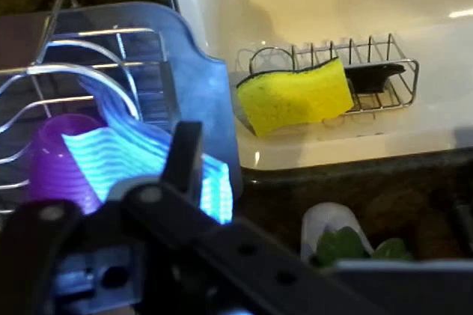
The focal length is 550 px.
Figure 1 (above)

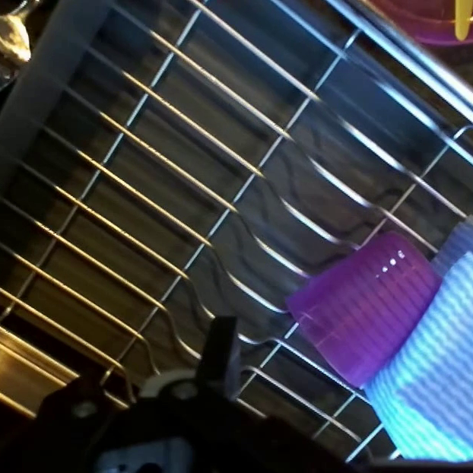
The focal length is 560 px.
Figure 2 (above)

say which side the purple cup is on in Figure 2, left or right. right
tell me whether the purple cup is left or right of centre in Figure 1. left
